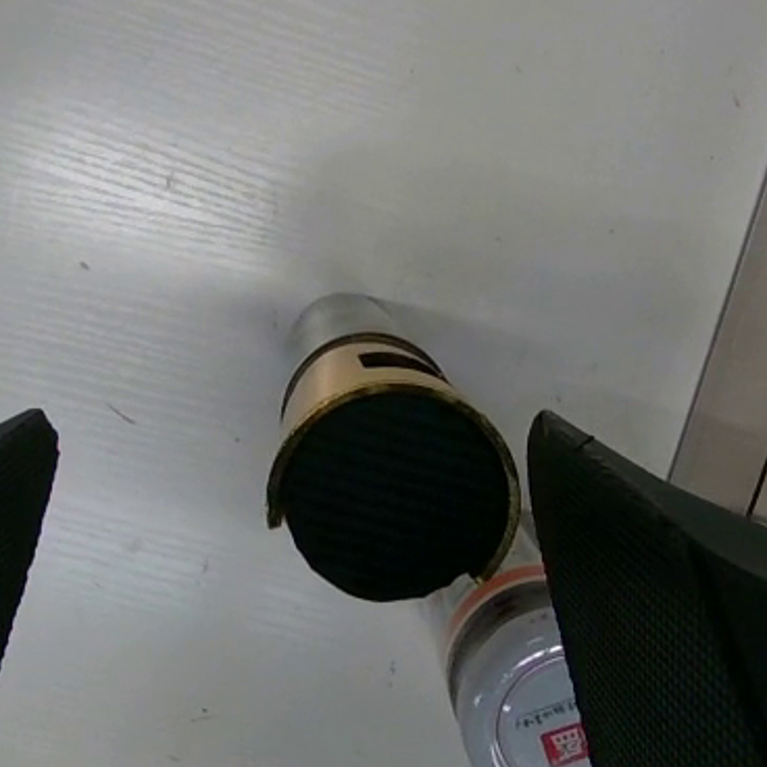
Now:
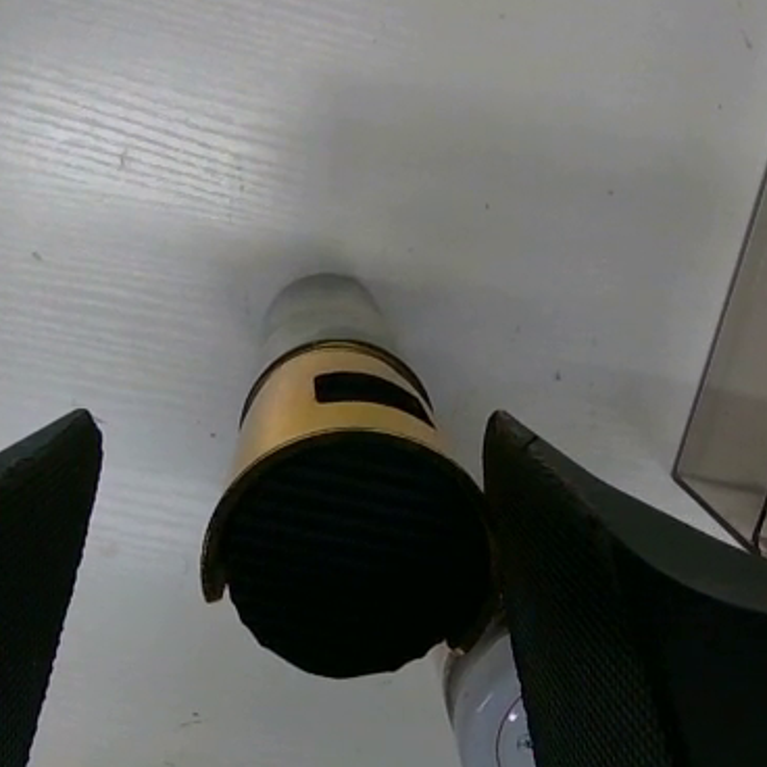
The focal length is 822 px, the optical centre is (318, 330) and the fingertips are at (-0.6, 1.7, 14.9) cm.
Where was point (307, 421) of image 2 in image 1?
[358, 378]
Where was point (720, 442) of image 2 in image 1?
[705, 465]
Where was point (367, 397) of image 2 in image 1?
[409, 367]
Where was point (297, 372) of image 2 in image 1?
[338, 355]
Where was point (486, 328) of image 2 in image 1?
[496, 350]
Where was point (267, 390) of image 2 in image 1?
[311, 372]
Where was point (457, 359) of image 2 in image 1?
[469, 377]
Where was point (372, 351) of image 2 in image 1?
[403, 345]
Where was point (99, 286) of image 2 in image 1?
[139, 296]
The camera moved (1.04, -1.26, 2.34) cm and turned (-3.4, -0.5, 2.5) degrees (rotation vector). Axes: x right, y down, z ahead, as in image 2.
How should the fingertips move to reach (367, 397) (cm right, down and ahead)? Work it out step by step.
In image 1: (409, 367)
Lens distortion: small
Corrected for the turn = (409, 367) rotated by (3.4, 0.5, -2.5) degrees = (417, 314)
Parallax in y = 314 - 397 = -83 px
Pixels from centre = 314 - 330 = -16 px
Depth = (focal length * move down - pixels from centre * move ahead) / parallax = (822 * (-1.26) - (-16) * 2.34) / (-83) = (-1035.72 - (-37.44)) / (-83) = -998.28 / (-83) = 12.0 cm
Right of the camera = (x - centre x) * depth / focal length = (367 - 318) * 12.0 / 822 = 0.7 cm
Down from the camera = (y - centre y) * depth / focal length = (397 - 330) * 12.0 / 822 = 1.0 cm
From the fingertips = (right, down, depth) - fingertips = (0.7, 1.0, 12.0) - (-0.6, 1.7, 14.9) = (1.3, -0.7, -2.9) cm
Is that point where the fingertips would close? no
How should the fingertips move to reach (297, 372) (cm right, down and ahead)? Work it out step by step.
In image 1: (338, 355)
Lens distortion: small
Corrected for the turn = (338, 355) rotated by (3.4, 0.5, -2.5) degrees = (345, 305)
Parallax in y = 305 - 372 = -67 px
Pixels from centre = 305 - 330 = -25 px
Depth = (focal length * move down - pixels from centre * move ahead) / parallax = (822 * (-1.26) - (-25) * 2.34) / (-67) = (-1035.72 - (-58.5)) / (-67) = -977.22 / (-67) = 14.6 cm
Right of the camera = (x - centre x) * depth / focal length = (297 - 318) * 14.6 / 822 = -0.4 cm
Down from the camera = (y - centre y) * depth / focal length = (372 - 330) * 14.6 / 822 = 0.7 cm
From the fingertips = (right, down, depth) - fingertips = (-0.4, 0.7, 14.6) - (-0.6, 1.7, 14.9) = (0.2, -1.0, -0.3) cm
Is that point where the fingertips would close? maybe
